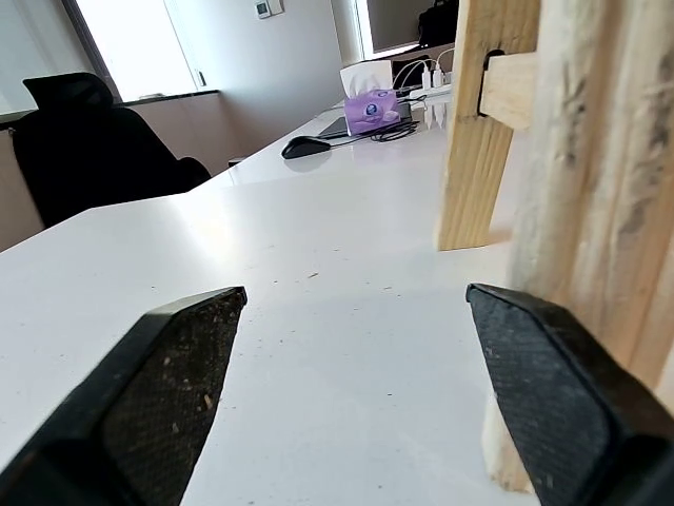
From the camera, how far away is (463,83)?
0.173 m

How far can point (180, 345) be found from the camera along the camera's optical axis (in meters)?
0.068

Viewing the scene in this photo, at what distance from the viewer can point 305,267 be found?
0.273 metres

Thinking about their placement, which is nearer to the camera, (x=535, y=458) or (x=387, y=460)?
(x=535, y=458)

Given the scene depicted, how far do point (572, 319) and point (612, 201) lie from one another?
0.091ft

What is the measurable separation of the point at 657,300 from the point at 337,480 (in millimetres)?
114

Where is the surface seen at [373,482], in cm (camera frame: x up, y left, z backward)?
(-7.6, -1.0, -11.7)

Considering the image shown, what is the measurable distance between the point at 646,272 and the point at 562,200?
0.025 metres

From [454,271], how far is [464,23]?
14.3 centimetres

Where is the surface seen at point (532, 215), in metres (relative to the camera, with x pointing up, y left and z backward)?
(0.014, -0.046, -0.080)

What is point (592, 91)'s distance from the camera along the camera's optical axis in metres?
0.063

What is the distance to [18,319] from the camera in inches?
10.90

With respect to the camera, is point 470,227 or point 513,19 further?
point 470,227

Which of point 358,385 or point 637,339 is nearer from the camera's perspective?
point 637,339

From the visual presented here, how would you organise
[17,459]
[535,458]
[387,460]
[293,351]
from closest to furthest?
[17,459]
[535,458]
[387,460]
[293,351]

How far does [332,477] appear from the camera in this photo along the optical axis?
0.121 metres

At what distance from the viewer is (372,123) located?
0.700m

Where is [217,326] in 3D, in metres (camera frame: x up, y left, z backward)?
(-0.014, 0.034, -0.084)

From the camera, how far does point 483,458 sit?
0.117 m

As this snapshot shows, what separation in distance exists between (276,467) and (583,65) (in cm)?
15.4

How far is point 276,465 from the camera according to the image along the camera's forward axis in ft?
0.423

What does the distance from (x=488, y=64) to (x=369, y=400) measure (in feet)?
0.582

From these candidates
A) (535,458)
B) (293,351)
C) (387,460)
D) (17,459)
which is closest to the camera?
(17,459)
